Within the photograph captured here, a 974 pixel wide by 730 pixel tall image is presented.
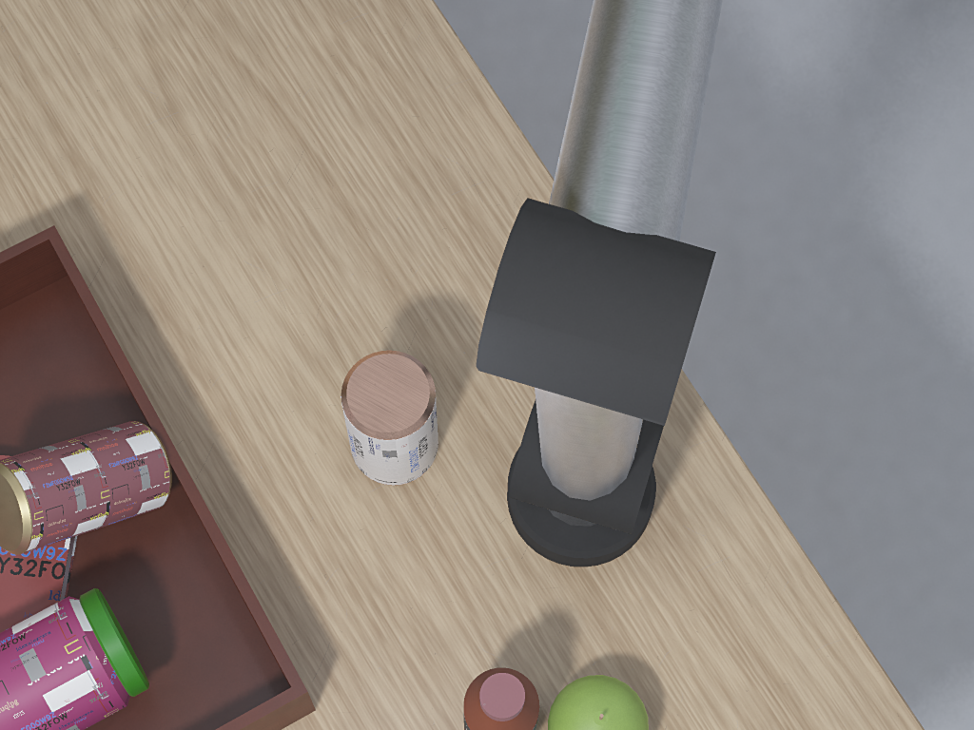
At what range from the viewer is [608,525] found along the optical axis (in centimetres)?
138.0

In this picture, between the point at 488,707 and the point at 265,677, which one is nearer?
the point at 488,707

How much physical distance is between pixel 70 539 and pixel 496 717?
361mm

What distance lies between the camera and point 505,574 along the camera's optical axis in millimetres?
1468

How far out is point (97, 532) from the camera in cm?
147.3

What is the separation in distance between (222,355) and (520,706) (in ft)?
1.271

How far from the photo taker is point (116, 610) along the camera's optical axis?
4.770 ft

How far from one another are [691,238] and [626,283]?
144.5 centimetres

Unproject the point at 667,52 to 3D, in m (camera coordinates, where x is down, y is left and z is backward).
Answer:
(-0.150, -0.086, -0.955)

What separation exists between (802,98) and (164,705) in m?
1.251

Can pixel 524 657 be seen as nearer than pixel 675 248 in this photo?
No

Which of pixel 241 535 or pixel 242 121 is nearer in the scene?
pixel 241 535

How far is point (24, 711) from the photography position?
132.9 cm

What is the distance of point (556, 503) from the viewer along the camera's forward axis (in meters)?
1.375

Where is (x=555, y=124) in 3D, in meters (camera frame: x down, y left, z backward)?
(-0.284, -0.080, -2.355)

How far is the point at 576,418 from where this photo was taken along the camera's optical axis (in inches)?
40.52

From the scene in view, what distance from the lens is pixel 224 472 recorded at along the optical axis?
1.493 m
